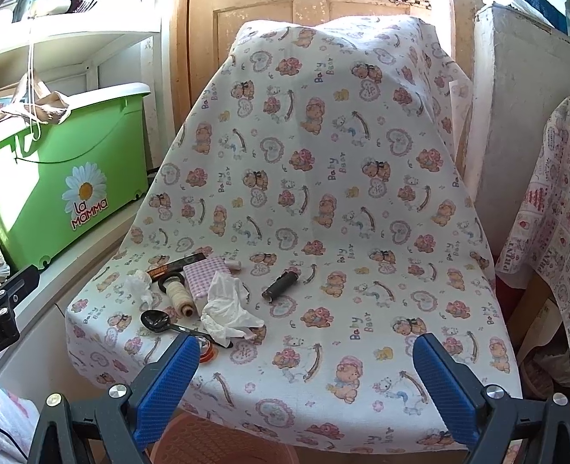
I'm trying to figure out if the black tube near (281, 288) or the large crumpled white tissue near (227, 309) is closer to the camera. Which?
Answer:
The large crumpled white tissue is the nearer one.
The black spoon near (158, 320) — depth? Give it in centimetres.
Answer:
Roughly 25.6 centimetres.
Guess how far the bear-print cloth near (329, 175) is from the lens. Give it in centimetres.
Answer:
I'd say 34.5 centimetres.
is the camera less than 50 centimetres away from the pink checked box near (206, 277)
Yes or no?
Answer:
Yes
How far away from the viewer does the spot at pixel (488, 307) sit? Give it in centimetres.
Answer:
Maybe 24.3 centimetres.
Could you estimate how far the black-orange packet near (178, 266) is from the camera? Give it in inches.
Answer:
Its depth is about 13.8 inches.
